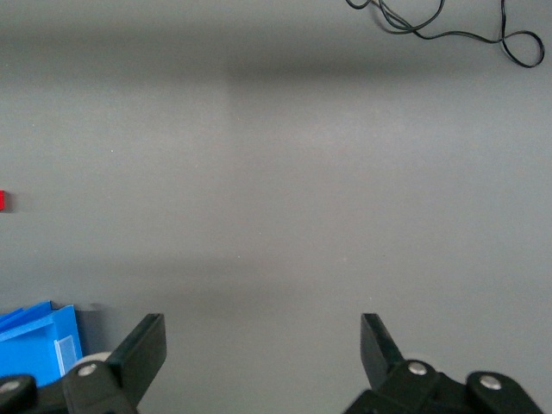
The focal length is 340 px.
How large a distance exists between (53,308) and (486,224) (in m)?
0.808

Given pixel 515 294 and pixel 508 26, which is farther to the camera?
pixel 515 294

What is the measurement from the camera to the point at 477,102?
559 millimetres

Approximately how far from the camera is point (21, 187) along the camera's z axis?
0.608 metres

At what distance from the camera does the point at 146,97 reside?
578 millimetres

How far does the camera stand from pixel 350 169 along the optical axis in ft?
1.902

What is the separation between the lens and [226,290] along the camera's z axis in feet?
2.008

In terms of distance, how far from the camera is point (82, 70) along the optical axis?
577mm

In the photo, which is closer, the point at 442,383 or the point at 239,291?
the point at 442,383

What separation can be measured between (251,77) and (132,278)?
0.421m

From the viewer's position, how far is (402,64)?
1.828ft

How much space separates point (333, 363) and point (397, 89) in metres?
0.504

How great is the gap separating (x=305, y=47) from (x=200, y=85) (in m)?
0.190

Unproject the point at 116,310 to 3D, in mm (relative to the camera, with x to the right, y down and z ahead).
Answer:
(-304, 193, 625)

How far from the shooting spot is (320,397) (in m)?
0.629

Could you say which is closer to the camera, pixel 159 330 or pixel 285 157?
pixel 159 330

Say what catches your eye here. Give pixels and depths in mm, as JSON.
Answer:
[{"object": "red cube", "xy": [1, 201], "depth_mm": 603}]

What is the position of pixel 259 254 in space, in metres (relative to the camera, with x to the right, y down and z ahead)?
(-0.034, 0.084, 0.603)
